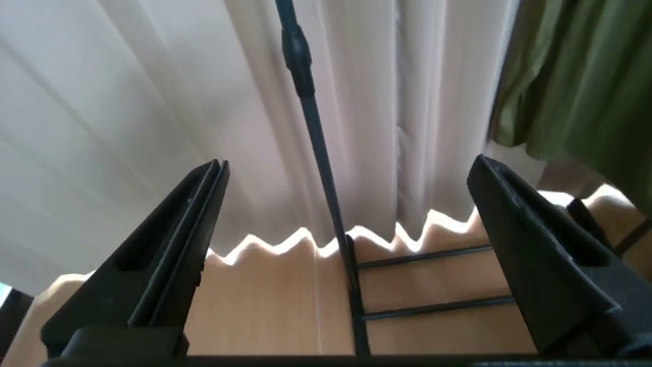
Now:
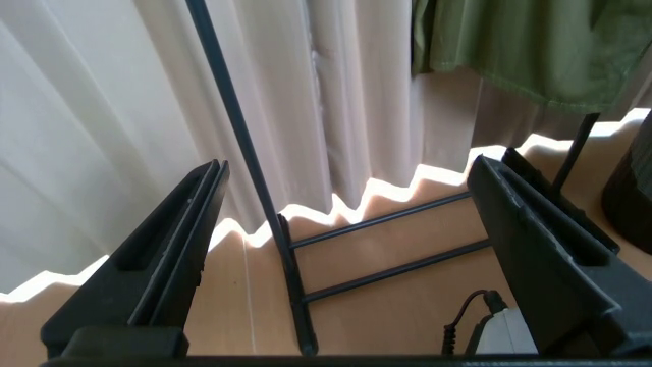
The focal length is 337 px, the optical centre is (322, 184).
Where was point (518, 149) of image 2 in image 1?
[584, 200]
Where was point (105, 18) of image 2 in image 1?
[236, 109]
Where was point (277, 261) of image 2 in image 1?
[343, 277]
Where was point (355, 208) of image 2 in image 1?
[416, 239]
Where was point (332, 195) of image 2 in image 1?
[396, 223]
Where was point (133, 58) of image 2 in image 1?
[252, 132]
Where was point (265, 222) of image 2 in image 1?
[334, 238]
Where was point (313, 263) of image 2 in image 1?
[373, 285]
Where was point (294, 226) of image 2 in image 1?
[359, 247]
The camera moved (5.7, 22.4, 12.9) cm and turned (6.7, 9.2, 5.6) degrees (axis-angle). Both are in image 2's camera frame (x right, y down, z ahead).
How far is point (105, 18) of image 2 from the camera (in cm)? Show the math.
Same point in image 1: (236, 109)
Lens distortion: small
Corrected for the turn = (236, 109) rotated by (-6.7, -9.2, -5.6) degrees = (172, 158)
Shift in y = 158 - 18 = 140 px
Pixels from centre = 158 - 184 = -26 px
Depth = (focal length · move down - pixels from centre · move ahead) / shift = (337 · 22.4 - (-26) · 12.9) / 140 = (7548.8 - (-335.4)) / 140 = 7884.2 / 140 = 56.3 cm
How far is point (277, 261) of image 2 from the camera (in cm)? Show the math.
Same point in image 1: (343, 277)
Lens distortion: small
Corrected for the turn = (343, 277) rotated by (-6.7, -9.2, -5.6) degrees = (300, 321)
Shift in y = 321 - 261 = 60 px
Pixels from centre = 321 - 184 = 137 px
Depth = (focal length · move down - pixels from centre · move ahead) / shift = (337 · 22.4 - 137 · 12.9) / 60 = (7548.8 - 1767.3) / 60 = 5781.5 / 60 = 96.4 cm
